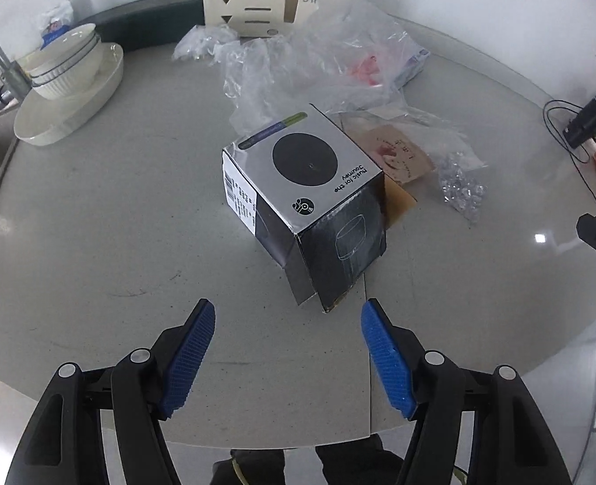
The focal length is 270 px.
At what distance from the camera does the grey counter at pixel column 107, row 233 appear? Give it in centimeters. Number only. 21.5
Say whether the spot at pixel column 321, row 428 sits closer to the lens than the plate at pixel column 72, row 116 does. yes
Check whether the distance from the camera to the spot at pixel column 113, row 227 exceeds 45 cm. no
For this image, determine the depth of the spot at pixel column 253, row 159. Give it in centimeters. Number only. 16.5
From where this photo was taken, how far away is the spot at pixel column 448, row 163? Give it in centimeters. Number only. 30.0
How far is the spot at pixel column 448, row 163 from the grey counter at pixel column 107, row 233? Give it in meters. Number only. 0.399
